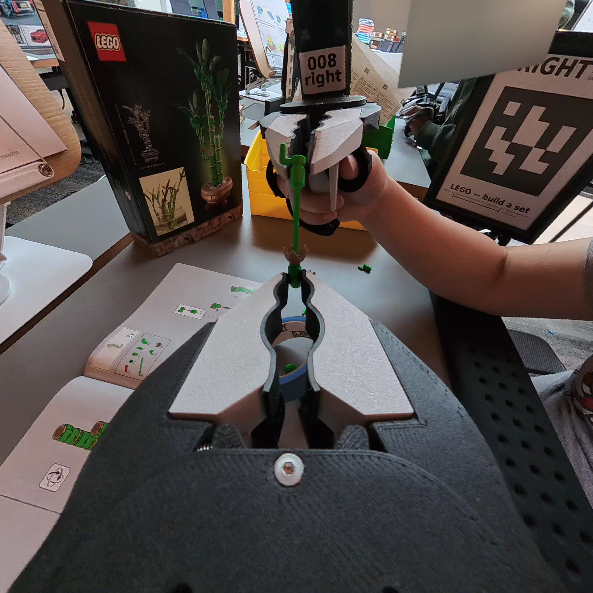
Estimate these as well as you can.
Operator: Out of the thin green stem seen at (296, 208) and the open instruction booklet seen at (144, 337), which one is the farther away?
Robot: The open instruction booklet
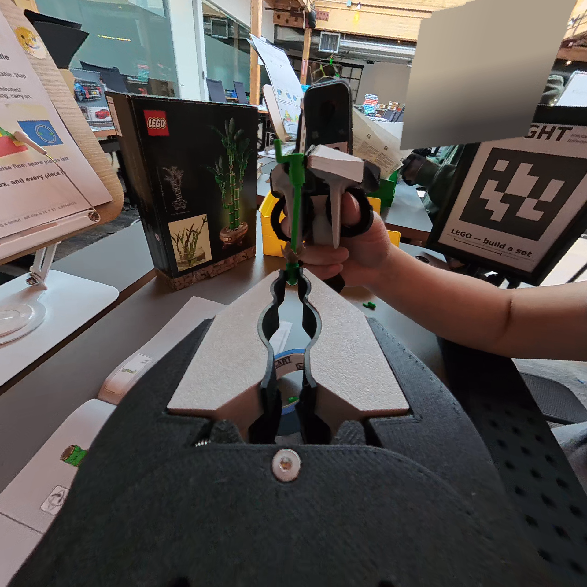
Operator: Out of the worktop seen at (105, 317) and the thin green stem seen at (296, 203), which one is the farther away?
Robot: The worktop
